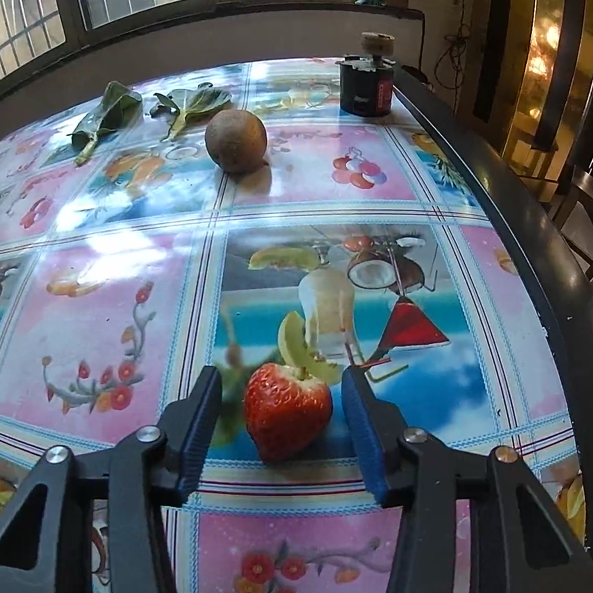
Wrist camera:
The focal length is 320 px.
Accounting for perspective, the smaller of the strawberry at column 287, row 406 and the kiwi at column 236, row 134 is the strawberry.
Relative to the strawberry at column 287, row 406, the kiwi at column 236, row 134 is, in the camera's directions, 3.3 centimetres left, 14.7 centimetres up and 10.6 centimetres forward.
